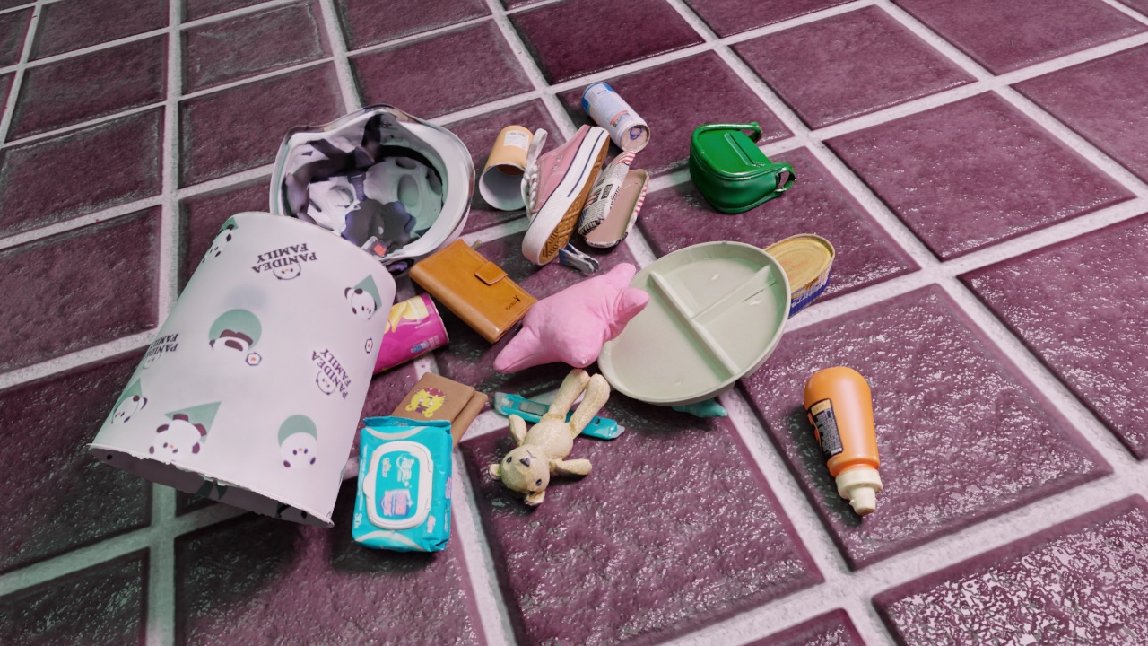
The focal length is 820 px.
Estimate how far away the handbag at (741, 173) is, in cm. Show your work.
Edge pixels: (689, 173), (796, 173)
Actual size ≈ 14.5 cm
Size in pixels = 796 − 689 = 107 px
Distance = focal length × actual size / size in pixels = 820 × 14.5 / 107 = 111.1 cm
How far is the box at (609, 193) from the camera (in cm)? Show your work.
Edge pixels: (635, 152), (589, 245)
Actual size ≈ 13.9 cm
Size in pixels = √((635 − 589)² + (245 − 152)²) = 104 px
Distance = focal length × actual size / size in pixels = 820 × 13.9 / 104 = 109.6 cm
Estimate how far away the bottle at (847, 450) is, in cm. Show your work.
Edge pixels: (838, 366), (858, 515)
Actual size ≈ 14.9 cm
Size in pixels = √((858 − 838)² + (515 − 366)²) = 150 px
Distance = focal length × actual size / size in pixels = 820 × 14.9 / 150 = 81.5 cm
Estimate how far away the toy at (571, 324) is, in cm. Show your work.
Edge pixels: (493, 366), (648, 294)
Actual size ≈ 19.1 cm
Size in pixels = √((648 − 493)² + (366 − 294)²) = 171 px
Distance = focal length × actual size / size in pixels = 820 × 19.1 / 171 = 91.6 cm
